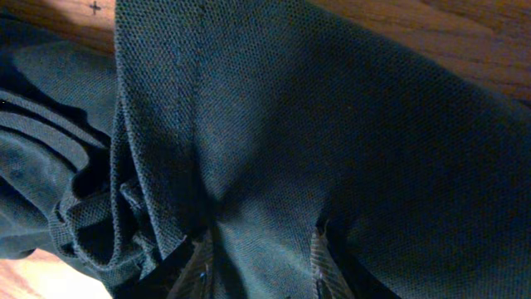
As viewed from the wrist camera, by how much is the black fabric at (x=262, y=124) above or below the gripper's line? In m, please. Format: JSON Count up as positive.
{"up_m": 0.040}
